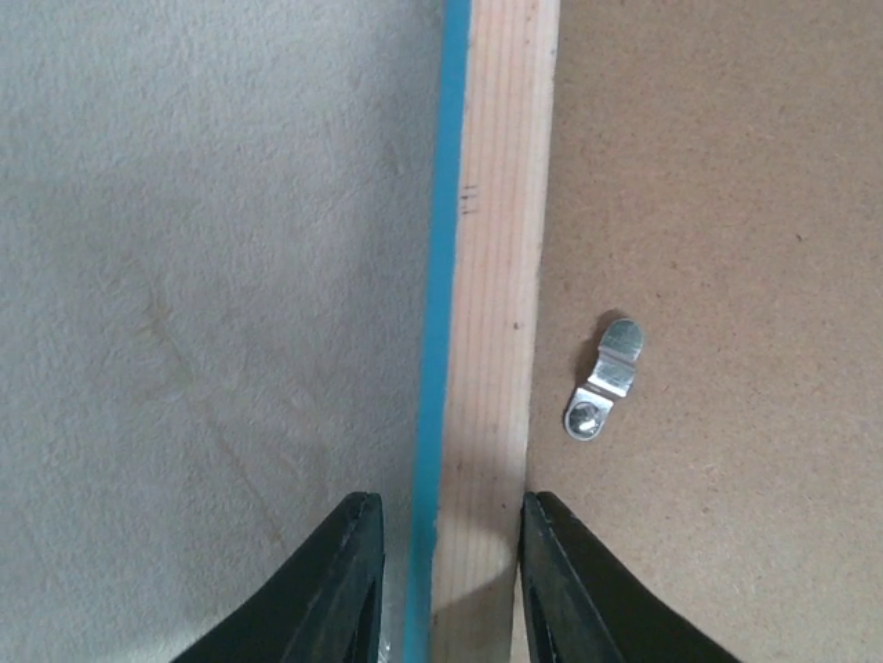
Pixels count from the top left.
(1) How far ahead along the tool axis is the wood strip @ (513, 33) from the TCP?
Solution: The wood strip @ (513, 33) is 24 mm ahead.
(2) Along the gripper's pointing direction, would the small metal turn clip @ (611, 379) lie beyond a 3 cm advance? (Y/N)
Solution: N
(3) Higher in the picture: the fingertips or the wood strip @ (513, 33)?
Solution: In the picture, the wood strip @ (513, 33) appears higher than the fingertips.
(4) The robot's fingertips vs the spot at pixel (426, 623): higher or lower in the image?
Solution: In the image, the robot's fingertips appear higher than the spot at pixel (426, 623).
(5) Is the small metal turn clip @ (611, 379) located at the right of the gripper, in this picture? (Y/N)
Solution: Y
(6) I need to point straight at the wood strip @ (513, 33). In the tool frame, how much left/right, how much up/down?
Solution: The gripper should go 9 mm right and 78 mm up.
